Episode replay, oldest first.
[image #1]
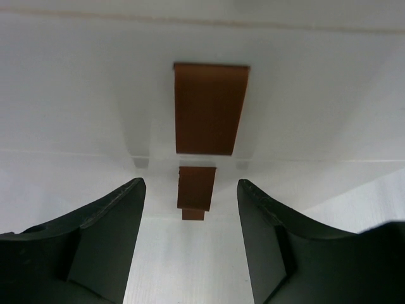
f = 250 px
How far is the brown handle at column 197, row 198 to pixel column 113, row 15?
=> 11.1 cm
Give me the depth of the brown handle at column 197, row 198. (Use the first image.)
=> 14.9 cm
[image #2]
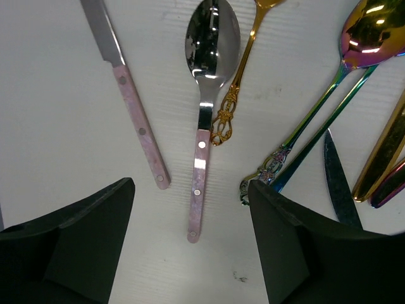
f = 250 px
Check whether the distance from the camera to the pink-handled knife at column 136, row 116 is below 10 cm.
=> no
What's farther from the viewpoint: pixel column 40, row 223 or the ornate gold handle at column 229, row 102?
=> the ornate gold handle at column 229, row 102
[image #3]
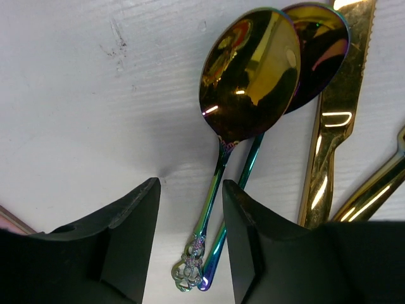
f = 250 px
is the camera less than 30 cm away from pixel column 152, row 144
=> yes
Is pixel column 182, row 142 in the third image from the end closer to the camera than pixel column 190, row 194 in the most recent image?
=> yes
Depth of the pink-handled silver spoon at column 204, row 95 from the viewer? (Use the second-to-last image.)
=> 20.2 cm
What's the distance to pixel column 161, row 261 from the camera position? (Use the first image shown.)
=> 23.8 cm
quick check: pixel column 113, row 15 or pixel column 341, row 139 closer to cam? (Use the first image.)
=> pixel column 113, row 15
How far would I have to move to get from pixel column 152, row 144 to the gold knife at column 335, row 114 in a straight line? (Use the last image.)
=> 10.0 cm
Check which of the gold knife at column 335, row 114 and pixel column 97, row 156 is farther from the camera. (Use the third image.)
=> pixel column 97, row 156
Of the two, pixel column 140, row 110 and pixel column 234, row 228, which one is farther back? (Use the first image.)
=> pixel column 234, row 228
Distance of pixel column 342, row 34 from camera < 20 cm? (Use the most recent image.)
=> yes
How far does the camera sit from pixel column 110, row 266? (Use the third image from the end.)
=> 9.5 cm
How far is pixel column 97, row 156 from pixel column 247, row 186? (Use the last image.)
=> 9.5 cm
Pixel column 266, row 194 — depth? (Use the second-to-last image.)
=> 11.5 cm
